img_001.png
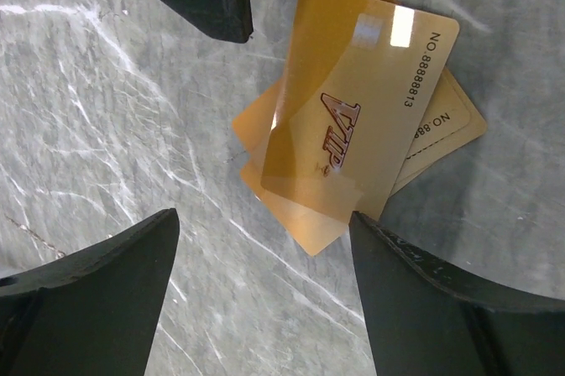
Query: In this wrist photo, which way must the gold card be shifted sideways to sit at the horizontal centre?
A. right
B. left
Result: B
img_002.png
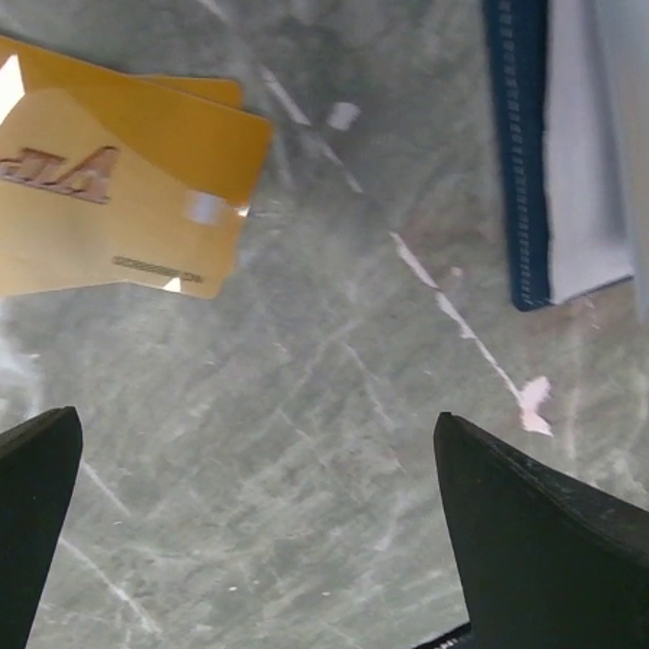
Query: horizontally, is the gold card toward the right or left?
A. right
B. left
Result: B
